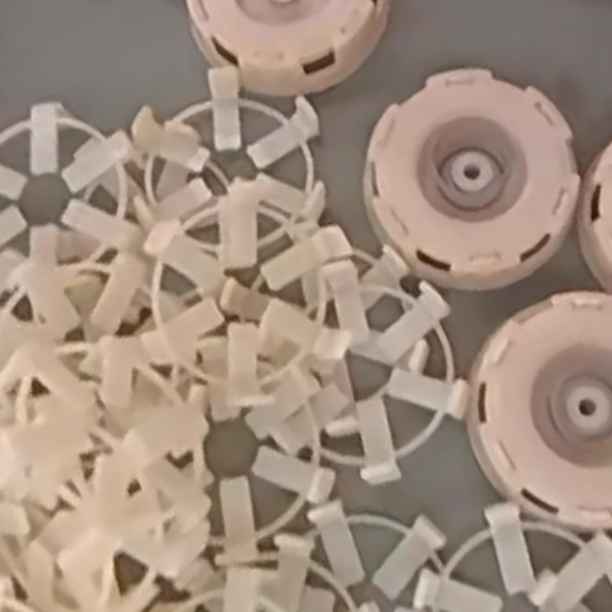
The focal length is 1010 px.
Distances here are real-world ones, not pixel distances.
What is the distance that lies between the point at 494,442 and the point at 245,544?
0.245ft

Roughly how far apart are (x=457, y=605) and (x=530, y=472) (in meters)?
0.043

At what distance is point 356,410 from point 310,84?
10.3 cm

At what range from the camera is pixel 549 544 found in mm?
287

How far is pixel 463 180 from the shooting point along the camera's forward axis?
0.296 m

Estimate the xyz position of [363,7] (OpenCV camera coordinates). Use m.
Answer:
(0.018, -0.092, 0.304)

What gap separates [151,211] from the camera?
306 mm

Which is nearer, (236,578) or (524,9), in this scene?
(236,578)

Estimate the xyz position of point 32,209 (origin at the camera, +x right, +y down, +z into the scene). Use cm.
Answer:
(-8.3, -3.0, 30.8)

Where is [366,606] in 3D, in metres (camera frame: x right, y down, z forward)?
(0.016, 0.079, 0.282)

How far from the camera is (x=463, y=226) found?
290mm

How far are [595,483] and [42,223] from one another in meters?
0.175

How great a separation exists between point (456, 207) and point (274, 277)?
0.057 m

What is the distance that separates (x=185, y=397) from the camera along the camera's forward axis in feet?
0.957

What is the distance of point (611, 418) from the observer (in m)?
0.281

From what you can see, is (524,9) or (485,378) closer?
(485,378)

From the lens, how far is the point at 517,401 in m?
0.277

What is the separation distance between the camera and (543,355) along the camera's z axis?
0.278m

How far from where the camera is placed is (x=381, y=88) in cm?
32.1

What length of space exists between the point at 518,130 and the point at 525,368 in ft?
0.227

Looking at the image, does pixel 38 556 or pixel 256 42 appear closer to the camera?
pixel 38 556
